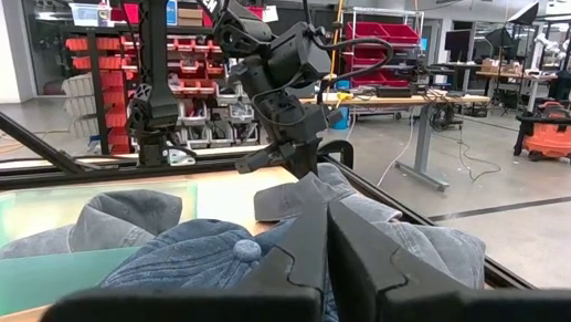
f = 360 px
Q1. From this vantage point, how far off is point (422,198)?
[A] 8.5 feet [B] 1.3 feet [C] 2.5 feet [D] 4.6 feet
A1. A

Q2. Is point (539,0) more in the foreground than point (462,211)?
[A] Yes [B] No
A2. B

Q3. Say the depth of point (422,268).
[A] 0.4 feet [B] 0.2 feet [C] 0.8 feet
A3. B

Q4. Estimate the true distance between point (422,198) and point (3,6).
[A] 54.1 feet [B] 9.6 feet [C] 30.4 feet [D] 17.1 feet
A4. D

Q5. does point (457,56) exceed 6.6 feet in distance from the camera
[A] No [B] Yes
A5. B

